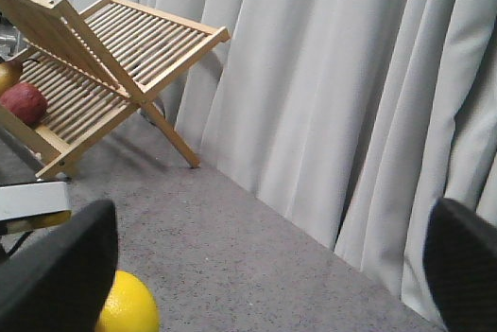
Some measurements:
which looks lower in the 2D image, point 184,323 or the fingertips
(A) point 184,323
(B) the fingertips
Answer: A
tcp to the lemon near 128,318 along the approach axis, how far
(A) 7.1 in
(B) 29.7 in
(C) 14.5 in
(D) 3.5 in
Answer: A
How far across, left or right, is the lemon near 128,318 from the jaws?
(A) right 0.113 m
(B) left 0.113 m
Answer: B
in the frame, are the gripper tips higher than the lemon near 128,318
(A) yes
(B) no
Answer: A
